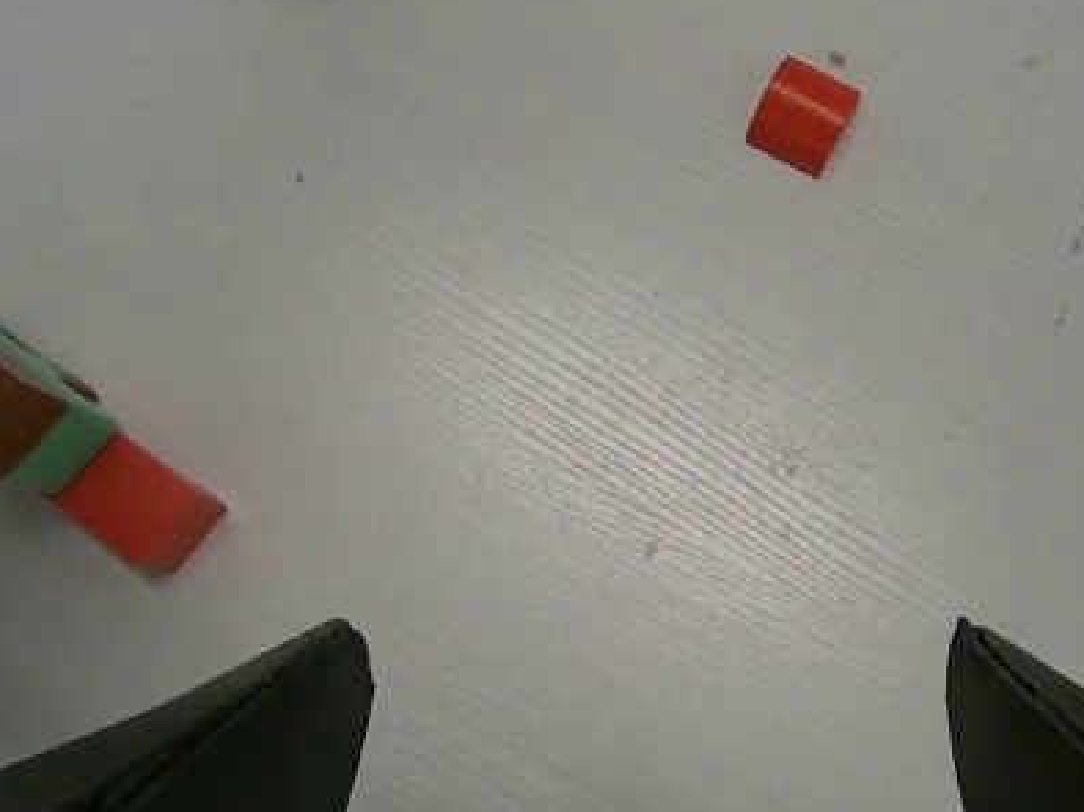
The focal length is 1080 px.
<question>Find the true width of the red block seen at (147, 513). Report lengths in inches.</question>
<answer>about 1.6 in</answer>
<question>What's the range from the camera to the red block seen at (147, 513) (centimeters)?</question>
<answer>about 34.1 cm</answer>
